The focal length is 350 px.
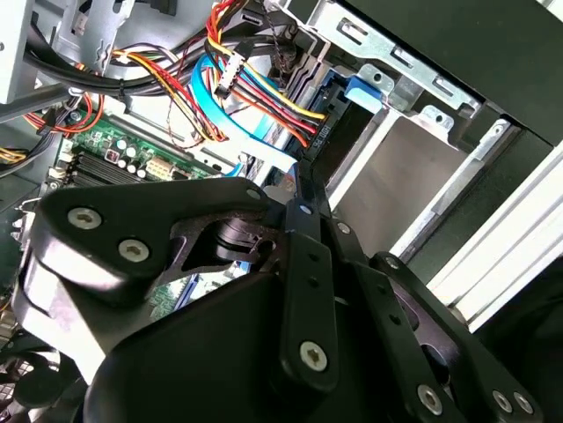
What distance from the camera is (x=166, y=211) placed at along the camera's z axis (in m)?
0.085

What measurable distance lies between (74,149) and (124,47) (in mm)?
97

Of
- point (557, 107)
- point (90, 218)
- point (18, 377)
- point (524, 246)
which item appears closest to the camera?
point (90, 218)

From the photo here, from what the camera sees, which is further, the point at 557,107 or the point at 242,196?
the point at 557,107

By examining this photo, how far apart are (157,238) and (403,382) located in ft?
0.192

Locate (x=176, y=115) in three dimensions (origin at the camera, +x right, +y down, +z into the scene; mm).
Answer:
(-92, -83, 306)

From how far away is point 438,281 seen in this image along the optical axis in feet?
1.347

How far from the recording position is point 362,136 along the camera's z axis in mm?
171

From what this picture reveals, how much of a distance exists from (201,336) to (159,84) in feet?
0.665

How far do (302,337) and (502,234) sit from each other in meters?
0.397

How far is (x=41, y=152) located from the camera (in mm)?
299

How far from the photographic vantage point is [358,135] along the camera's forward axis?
170 mm

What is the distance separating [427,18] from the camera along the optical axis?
13.0cm

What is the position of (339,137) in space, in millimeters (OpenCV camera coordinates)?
(29, -35, 169)

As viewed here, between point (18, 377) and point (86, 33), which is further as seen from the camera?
point (18, 377)

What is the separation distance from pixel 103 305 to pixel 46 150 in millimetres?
308

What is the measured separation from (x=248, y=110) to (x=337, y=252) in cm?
22.1

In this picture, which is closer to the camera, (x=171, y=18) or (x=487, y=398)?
(x=487, y=398)

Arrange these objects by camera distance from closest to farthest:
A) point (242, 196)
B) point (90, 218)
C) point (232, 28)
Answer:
point (90, 218), point (242, 196), point (232, 28)

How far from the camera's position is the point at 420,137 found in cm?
24.7

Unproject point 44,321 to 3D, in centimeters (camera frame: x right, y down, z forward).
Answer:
(-5.1, 2.4, 7.5)

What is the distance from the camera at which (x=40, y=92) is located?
237 mm

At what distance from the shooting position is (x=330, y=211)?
13.8 centimetres
